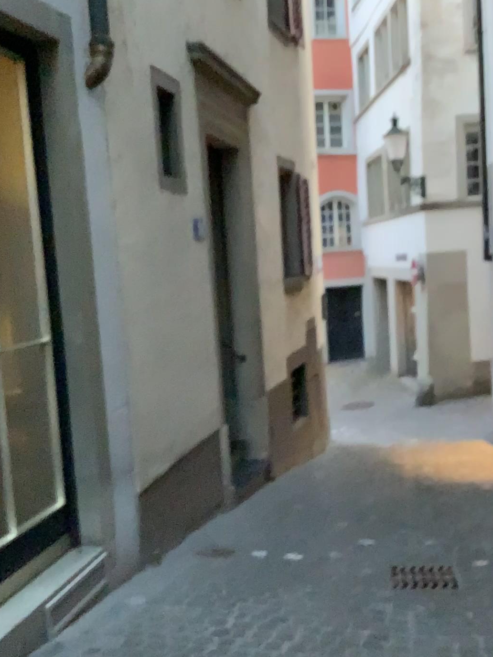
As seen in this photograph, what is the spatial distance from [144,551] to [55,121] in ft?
7.94

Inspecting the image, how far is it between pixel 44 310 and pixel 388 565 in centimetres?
239

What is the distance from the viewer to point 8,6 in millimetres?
3250

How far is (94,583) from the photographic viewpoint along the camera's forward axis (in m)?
3.90

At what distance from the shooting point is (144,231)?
4635 mm

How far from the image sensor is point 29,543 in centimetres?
364

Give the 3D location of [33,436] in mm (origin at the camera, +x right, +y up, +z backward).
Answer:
(-1034, -524, -3798)

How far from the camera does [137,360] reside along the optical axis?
4482mm

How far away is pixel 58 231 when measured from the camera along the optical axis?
3.95 metres

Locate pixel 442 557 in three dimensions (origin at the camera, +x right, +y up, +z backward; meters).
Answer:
(1.15, -1.35, -4.50)

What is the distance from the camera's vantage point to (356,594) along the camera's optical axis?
3.96 metres

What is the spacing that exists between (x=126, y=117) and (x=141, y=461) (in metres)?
2.02

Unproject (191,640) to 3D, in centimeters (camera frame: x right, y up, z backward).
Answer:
(-24, -136, -339)

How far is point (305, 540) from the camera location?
4910 mm

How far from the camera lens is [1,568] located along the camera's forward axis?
11.2 feet
